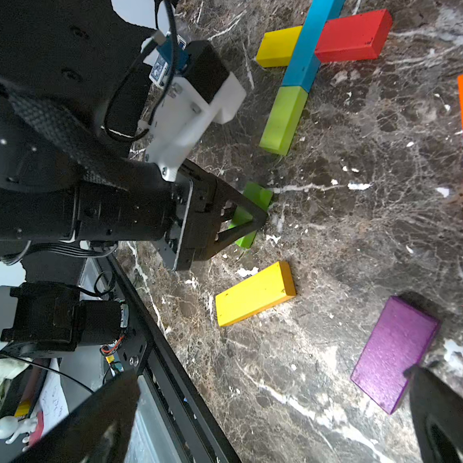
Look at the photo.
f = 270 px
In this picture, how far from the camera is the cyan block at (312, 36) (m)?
0.259 meters.
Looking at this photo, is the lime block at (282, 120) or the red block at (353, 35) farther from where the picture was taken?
It would be the lime block.
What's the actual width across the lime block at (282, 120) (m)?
Looks like 0.032 meters.
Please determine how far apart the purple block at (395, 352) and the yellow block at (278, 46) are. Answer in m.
It's about 0.292 meters.
